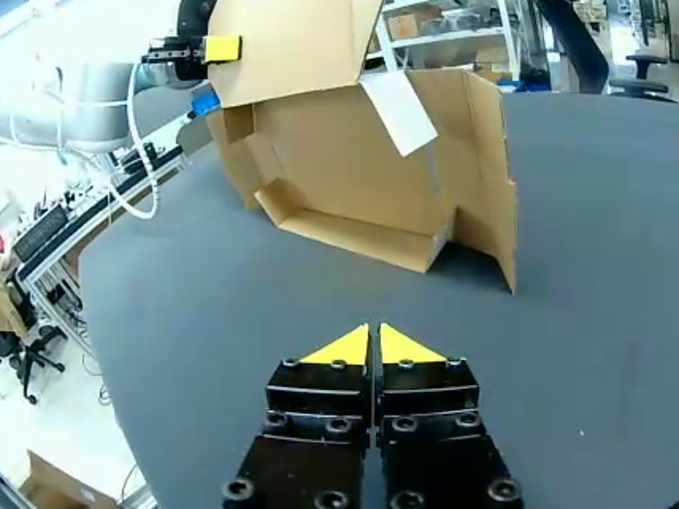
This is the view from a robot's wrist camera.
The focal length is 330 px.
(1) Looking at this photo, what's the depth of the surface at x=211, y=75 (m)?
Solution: 0.291 metres.
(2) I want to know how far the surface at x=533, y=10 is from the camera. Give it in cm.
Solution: 160.4 centimetres.
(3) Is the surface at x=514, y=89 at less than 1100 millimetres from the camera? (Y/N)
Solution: N.
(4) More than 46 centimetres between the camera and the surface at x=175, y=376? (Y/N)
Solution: N.
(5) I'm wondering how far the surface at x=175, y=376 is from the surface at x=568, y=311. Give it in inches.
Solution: 11.1 inches.
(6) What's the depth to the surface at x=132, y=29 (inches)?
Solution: 89.5 inches.
